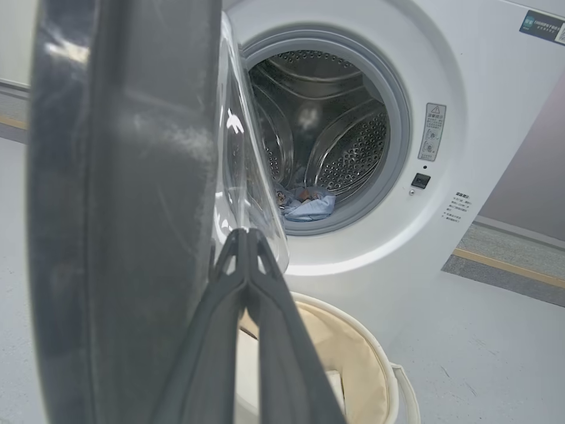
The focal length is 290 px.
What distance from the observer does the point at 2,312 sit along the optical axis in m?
0.595

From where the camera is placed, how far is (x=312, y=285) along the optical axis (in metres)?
0.591

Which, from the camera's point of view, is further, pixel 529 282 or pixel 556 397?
pixel 529 282

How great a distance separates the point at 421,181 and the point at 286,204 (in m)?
0.260

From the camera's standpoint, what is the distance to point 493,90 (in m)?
0.395

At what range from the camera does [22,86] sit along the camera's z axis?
1.535 m

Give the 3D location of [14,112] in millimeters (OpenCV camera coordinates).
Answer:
(-1399, -522, 1341)

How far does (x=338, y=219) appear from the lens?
53.8cm

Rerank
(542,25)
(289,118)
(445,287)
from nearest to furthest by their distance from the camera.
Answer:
(542,25)
(289,118)
(445,287)

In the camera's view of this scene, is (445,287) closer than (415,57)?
No

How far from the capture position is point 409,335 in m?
0.865

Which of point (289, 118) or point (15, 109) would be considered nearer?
point (289, 118)

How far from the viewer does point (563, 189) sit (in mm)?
1345

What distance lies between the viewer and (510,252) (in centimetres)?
121.0

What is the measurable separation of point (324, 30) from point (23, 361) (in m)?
0.809

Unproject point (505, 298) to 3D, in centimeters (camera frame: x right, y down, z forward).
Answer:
(83.0, 32.2, 113.9)

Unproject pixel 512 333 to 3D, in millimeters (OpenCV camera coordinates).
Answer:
(741, 390, 981)

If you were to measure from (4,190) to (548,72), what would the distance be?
151.1cm

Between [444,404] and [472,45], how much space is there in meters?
0.750

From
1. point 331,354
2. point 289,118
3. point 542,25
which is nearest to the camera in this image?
point 542,25

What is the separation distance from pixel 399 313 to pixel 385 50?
468 millimetres

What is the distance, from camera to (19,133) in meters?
1.276

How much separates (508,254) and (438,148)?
1017 mm
